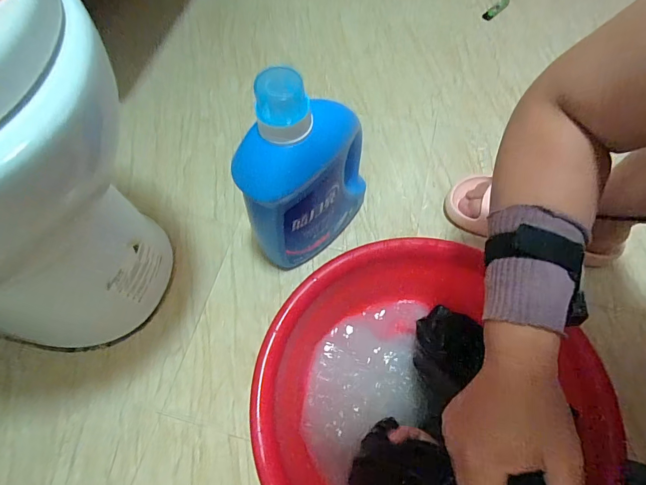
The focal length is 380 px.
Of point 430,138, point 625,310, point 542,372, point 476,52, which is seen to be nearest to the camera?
point 542,372

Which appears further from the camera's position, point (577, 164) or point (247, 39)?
point (247, 39)

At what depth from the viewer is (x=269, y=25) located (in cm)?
86.5

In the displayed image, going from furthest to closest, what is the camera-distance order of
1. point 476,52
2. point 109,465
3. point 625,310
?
1. point 476,52
2. point 625,310
3. point 109,465

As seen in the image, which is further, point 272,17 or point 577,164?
point 272,17

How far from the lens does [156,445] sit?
1.643 ft

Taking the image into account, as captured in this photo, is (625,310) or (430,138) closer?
(625,310)

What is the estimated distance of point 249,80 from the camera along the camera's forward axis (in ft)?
2.509

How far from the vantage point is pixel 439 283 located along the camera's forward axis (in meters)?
0.511

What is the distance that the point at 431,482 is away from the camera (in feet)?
1.203

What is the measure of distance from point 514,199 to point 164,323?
20.05 inches

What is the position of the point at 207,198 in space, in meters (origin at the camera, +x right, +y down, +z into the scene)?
(-0.204, -0.078, 0.663)

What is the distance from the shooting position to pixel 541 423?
0.833 ft

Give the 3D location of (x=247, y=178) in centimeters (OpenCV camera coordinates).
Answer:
(-8.5, -7.2, 42.5)

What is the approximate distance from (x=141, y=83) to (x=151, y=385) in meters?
0.593

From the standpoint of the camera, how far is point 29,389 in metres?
0.530

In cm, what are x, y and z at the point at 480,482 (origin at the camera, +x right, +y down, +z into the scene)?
(10.5, 16.0, 25.0)

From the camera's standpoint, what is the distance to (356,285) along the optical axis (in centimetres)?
50.7

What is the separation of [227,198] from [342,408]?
0.374 meters

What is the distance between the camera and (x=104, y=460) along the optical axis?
1.619ft

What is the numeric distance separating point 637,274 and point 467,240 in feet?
0.820

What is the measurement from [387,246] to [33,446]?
1.762 feet

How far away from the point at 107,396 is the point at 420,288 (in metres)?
0.462
